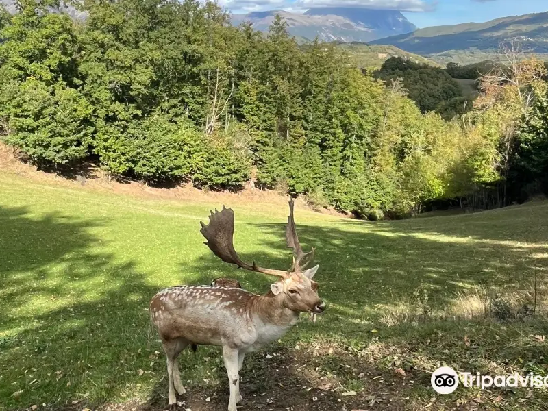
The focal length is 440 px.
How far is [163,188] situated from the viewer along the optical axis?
54524 mm

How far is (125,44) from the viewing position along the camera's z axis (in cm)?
5530

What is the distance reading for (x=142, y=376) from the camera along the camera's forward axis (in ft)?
22.1

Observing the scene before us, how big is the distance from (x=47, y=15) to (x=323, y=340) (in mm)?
52105

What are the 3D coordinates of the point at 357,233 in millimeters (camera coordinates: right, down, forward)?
(6432, 2197, 34117)

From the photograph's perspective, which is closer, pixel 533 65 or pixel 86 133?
pixel 86 133

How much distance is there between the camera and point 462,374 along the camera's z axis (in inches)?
225

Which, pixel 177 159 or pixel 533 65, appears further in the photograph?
pixel 533 65

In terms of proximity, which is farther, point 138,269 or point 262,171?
point 262,171

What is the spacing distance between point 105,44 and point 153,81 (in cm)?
736

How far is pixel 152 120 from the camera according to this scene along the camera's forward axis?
5315cm

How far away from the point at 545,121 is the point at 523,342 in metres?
56.5

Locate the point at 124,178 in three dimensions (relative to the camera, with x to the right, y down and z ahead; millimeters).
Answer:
(-17845, -3226, 52832)

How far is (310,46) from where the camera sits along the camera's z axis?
67466mm

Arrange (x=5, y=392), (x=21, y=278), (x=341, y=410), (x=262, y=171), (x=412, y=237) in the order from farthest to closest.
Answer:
1. (x=262, y=171)
2. (x=412, y=237)
3. (x=21, y=278)
4. (x=5, y=392)
5. (x=341, y=410)

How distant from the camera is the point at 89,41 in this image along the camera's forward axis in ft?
167

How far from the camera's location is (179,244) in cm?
2636

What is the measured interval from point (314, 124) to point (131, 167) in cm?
2628

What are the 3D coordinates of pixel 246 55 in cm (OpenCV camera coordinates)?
(-391, -2112, 6240)

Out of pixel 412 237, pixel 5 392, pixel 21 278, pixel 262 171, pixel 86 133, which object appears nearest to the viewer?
pixel 5 392

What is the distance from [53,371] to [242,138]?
52.8 meters

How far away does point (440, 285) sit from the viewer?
17.4 metres

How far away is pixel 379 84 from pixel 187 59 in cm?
2856
